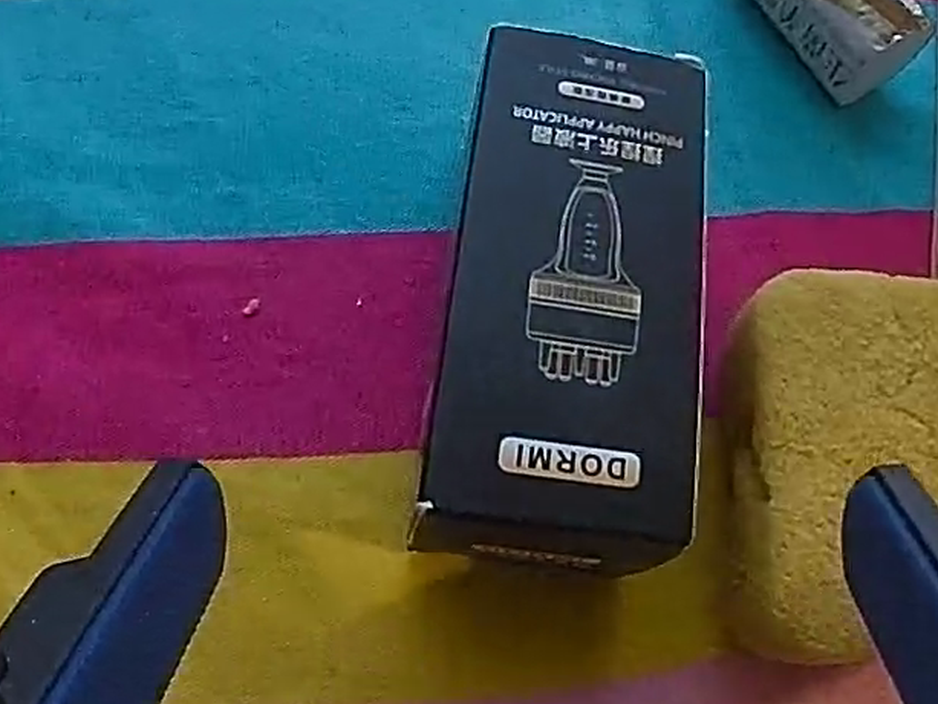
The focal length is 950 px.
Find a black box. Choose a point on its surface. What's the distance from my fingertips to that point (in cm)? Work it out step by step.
Where the fingertips would meet: pixel (527, 461), depth: about 13.1 cm
Black box: pixel (566, 383), depth: about 13.0 cm
Forward = object depth - fingertip depth = 13.0 - 13.1 = -0.1 cm
Right of the fingertips: about 0.5 cm
Down from the fingertips: about -1.1 cm
Straight-line distance = sqrt(forward^2 + right^2 + down^2) = sqrt((-0.1)^2 + 0.5^2 + (-1.1)^2) = 1.2 cm
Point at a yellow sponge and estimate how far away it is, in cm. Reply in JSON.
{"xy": [848, 375], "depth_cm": 14.9}
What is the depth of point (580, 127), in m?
0.149
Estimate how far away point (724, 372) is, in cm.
16.4
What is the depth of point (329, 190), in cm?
18.0
